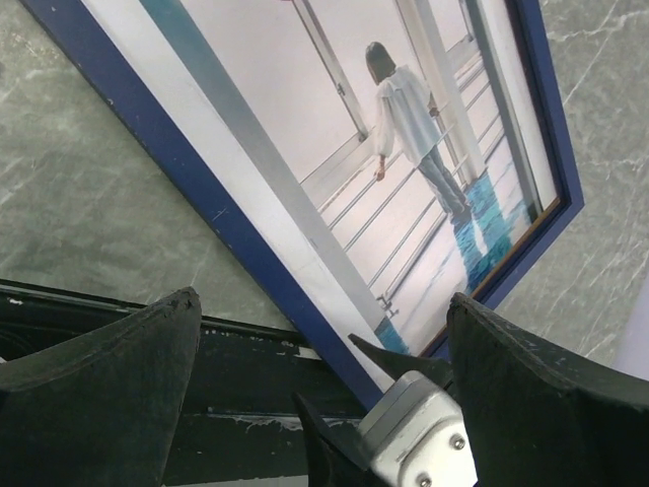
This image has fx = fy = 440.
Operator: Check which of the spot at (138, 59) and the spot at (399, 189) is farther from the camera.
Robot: the spot at (399, 189)
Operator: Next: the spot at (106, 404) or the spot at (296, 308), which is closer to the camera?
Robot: the spot at (106, 404)
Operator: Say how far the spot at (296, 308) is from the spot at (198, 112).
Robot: 6.0 inches
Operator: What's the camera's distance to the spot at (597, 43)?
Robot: 18.6 inches
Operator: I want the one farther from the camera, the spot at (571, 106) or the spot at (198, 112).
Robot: the spot at (571, 106)
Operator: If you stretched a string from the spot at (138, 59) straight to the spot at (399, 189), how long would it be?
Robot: 8.3 inches
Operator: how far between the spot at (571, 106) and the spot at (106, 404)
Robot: 21.1 inches
